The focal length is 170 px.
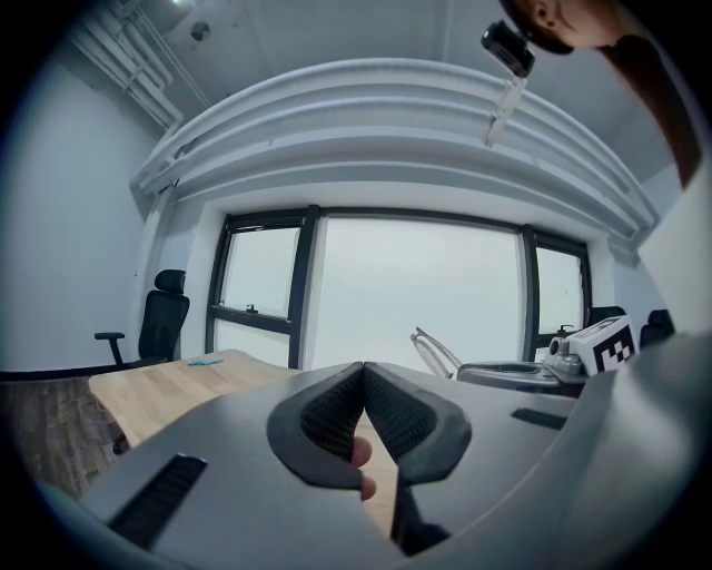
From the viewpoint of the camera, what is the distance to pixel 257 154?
0.878 metres

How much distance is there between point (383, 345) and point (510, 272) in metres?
1.069

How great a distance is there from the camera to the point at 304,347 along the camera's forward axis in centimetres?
107.5

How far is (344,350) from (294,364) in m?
0.346

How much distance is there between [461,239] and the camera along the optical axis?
1059 millimetres

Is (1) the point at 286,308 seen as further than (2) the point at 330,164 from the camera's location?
Yes

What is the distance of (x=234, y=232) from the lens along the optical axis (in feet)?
4.240

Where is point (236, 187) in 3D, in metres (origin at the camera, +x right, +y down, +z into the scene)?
(-0.922, -0.732, 1.009)

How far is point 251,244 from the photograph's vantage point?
1267mm

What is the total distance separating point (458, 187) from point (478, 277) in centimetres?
61.2

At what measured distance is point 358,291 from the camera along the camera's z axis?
1.115 metres

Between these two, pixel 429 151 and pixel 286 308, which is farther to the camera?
pixel 286 308

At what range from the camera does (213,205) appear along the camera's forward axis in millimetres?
1098

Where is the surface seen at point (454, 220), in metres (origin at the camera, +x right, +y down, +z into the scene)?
(0.678, -0.442, 1.047)

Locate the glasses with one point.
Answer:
(435,354)

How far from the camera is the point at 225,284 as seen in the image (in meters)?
1.274

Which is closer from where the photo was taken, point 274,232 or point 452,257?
point 452,257

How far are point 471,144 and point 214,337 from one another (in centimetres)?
236.5
